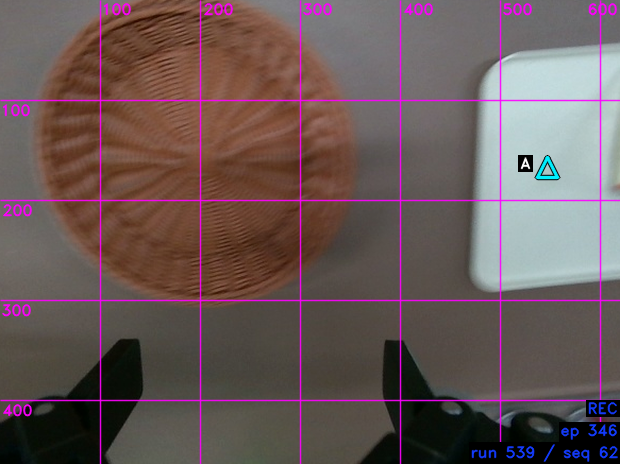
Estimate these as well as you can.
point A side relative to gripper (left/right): right
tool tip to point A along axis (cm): 30.3
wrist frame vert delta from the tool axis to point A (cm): 5.6 up
